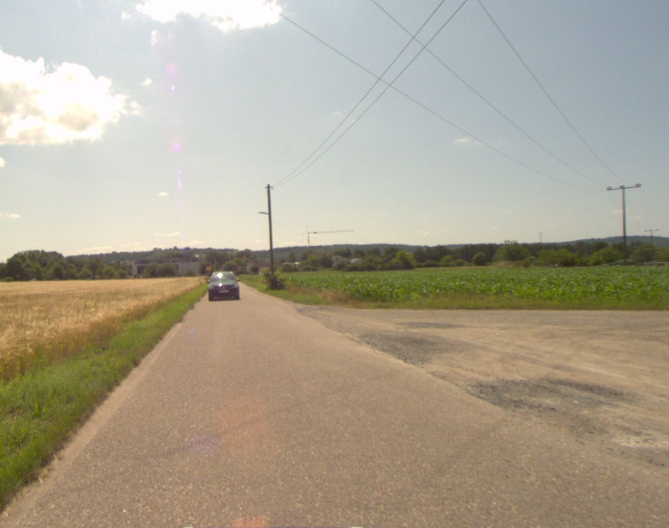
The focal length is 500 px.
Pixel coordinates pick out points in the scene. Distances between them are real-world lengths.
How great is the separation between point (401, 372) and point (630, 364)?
4.10 m

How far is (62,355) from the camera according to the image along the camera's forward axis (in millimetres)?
8355

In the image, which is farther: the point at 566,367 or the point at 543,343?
the point at 543,343

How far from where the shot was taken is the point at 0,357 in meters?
6.51

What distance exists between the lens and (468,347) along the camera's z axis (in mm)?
11989

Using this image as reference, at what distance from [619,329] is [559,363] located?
20.5 feet

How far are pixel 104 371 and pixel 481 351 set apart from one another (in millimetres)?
7744

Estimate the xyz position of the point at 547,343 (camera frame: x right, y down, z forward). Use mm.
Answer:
(4472, 1813, 13124)

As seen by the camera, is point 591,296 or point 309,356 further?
point 591,296

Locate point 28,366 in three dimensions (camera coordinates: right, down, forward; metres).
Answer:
(-4.83, 1.63, 6.92)

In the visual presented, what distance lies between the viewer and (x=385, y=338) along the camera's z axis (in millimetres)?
13349

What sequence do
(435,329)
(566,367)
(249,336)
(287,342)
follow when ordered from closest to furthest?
1. (566,367)
2. (287,342)
3. (249,336)
4. (435,329)

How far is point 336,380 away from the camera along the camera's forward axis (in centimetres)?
812

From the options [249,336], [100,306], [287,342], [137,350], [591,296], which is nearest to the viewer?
[137,350]

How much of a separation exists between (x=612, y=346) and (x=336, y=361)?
20.3 ft

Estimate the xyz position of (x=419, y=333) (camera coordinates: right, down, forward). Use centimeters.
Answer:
(202, 186, 1452)

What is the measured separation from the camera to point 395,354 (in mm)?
11077

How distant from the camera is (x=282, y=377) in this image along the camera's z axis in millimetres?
8135

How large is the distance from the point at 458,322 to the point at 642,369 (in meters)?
7.34

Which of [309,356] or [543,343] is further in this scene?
[543,343]

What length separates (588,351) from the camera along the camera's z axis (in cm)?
1210

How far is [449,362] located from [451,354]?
945mm

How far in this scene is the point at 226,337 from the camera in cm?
1267
